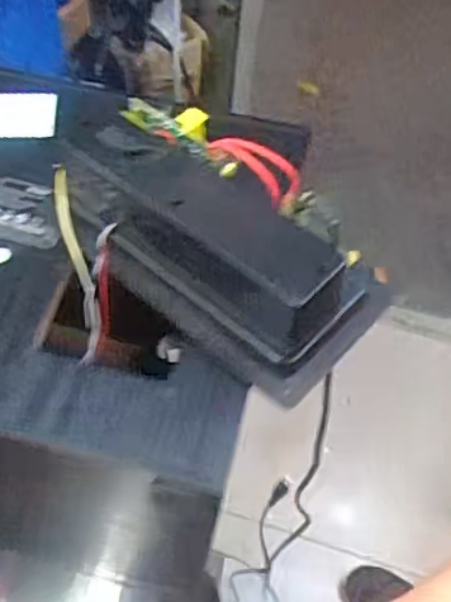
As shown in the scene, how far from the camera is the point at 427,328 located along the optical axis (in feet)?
6.008

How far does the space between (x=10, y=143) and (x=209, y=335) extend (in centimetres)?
20.0

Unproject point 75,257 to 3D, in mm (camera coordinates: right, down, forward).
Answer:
(-87, -24, 401)

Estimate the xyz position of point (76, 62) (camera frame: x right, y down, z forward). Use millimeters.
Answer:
(-173, -273, 814)

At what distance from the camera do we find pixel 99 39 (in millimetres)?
814

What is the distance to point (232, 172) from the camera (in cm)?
37.0

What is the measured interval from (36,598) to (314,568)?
931 millimetres

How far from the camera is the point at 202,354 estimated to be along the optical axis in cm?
36.9

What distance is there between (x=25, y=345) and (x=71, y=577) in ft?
0.908

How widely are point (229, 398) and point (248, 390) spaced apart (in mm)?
10

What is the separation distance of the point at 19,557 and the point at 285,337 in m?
0.337

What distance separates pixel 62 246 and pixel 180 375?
10.6cm

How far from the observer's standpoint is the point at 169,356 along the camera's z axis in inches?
14.78

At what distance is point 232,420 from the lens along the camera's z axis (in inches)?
13.91

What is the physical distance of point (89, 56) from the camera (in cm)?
82.0

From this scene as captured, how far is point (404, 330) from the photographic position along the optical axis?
179.8cm

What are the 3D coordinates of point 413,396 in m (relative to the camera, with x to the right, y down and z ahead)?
(0.440, 0.228, 1.704)

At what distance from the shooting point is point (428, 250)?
2.288 meters
